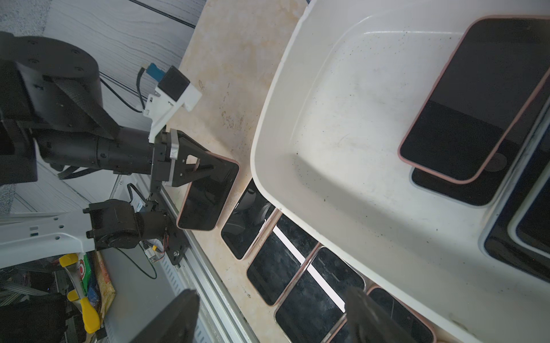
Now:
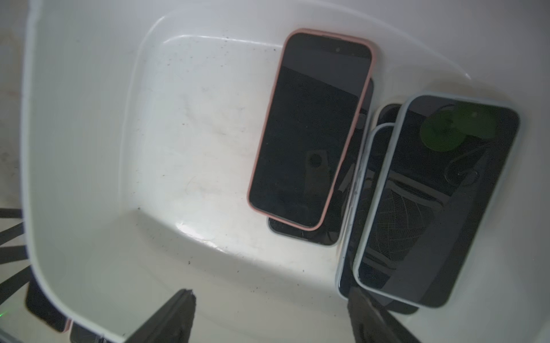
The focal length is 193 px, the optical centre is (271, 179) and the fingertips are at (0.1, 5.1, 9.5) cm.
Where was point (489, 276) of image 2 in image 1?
out of view
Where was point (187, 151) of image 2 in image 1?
[347, 115]
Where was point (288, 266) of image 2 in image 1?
[421, 222]
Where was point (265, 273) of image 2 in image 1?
[393, 223]
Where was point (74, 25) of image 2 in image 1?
[319, 22]
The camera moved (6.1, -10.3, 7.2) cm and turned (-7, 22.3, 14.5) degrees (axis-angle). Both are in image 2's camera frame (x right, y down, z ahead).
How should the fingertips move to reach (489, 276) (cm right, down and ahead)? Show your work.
In image 1: out of view, so can't triangulate
Depth ≈ 13.7 cm
Right of the camera ≈ 15.5 cm
Down from the camera ≈ 6.4 cm
Offset = (right, down, depth) - fingertips = (15.5, 6.4, 13.7) - (0.1, 5.1, 9.5) = (15.4, 1.3, 4.2) cm
Between the fingers? no
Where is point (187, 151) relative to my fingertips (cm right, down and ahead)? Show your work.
In image 1: (347, 115)
Lens distortion: small
Corrected for the turn = (347, 115) rotated by (7, -22.3, -14.5) degrees = (250, 84)
Disparity in y = 84 - 151 = -67 px
Pixels from centre = 84 - 179 = -95 px
Depth = (focal length * move down - pixels from centre * move ahead) / disparity = (193 * (-10.3) - (-95) * 7.2) / (-67) = (-1987.9 - (-684)) / (-67) = -1303.9 / (-67) = 19.5 cm
Right of the camera ≈ -8.5 cm
Down from the camera ≈ -2.6 cm
Offset = (right, down, depth) - fingertips = (-8.5, -2.6, 19.5) - (0.1, 5.1, 9.5) = (-8.6, -7.7, 10.0) cm
Between the fingers? no
